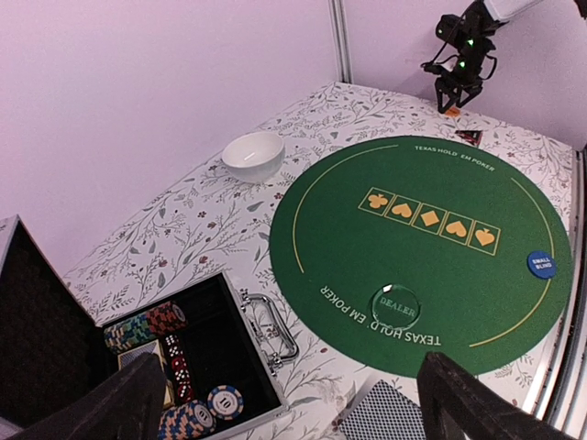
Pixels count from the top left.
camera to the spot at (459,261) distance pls approximately 0.379 m
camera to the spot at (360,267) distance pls approximately 0.408 m
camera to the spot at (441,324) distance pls approximately 0.324 m
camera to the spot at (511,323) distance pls approximately 0.299 m
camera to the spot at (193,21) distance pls approximately 0.515 m
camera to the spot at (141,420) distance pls approximately 0.076 m
